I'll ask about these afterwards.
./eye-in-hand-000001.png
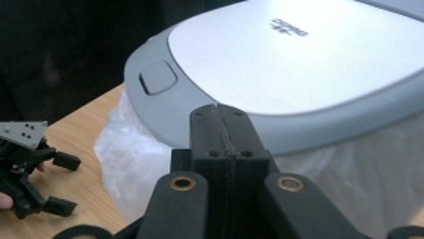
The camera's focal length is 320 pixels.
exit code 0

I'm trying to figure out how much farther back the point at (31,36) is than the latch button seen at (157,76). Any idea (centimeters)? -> 97.9 cm
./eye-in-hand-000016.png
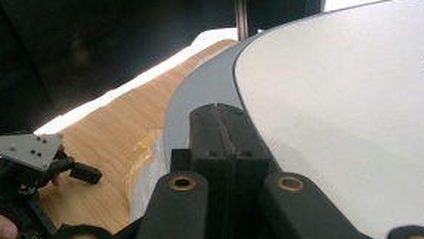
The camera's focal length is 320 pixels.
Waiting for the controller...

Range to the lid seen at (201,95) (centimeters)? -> 15.3 cm
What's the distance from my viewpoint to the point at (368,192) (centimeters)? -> 10.1 cm
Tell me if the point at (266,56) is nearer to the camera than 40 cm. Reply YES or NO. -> YES
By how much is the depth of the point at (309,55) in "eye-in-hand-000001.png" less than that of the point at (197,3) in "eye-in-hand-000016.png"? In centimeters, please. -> 133.3 cm
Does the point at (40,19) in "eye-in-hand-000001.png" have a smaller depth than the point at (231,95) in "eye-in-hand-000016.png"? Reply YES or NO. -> NO
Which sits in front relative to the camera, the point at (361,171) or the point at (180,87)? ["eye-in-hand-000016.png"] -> the point at (361,171)
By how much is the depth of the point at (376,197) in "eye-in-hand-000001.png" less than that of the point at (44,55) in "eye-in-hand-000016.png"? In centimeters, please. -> 98.5 cm
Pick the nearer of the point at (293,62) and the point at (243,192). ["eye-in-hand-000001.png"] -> the point at (243,192)
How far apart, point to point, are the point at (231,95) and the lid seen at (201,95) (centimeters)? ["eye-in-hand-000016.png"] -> 1.9 cm
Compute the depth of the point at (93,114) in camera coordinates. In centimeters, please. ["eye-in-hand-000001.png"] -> 64.7 cm
